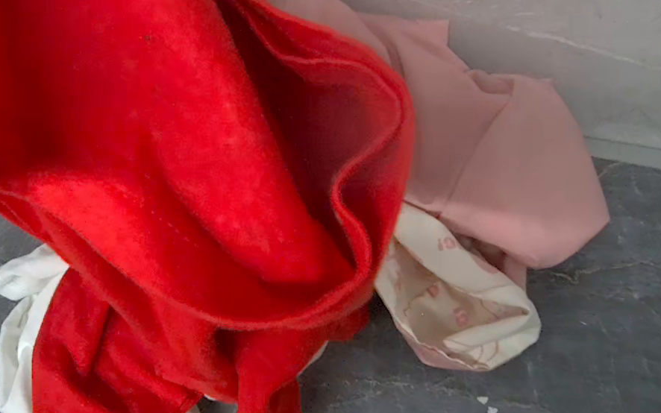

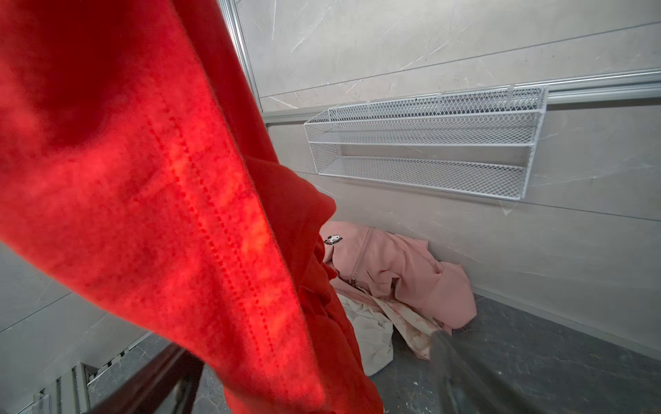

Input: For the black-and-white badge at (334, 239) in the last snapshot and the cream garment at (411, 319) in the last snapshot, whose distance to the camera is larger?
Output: the black-and-white badge
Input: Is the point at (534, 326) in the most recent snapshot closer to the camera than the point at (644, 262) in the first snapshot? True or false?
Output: false
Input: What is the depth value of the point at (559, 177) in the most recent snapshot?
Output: 40.3 centimeters
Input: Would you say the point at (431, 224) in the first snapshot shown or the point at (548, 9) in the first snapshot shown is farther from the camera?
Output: the point at (548, 9) in the first snapshot shown
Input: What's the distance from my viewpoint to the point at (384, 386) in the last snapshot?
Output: 43.5 centimeters
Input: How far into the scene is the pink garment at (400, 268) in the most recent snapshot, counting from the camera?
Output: 56.1 centimeters
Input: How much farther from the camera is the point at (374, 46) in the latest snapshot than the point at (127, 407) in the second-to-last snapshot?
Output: 20.6 centimeters
